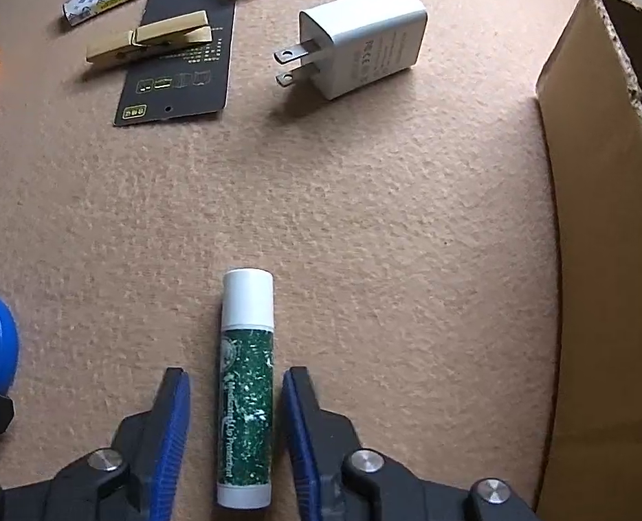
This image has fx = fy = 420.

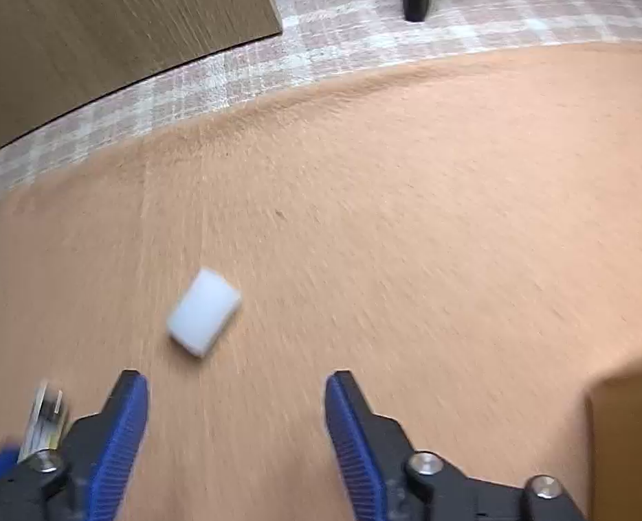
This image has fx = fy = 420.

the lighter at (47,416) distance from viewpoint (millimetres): 160
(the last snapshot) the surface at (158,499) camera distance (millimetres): 145
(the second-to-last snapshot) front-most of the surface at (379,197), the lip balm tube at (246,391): lip balm tube at (246,391)
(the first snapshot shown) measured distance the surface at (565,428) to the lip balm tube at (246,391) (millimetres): 104
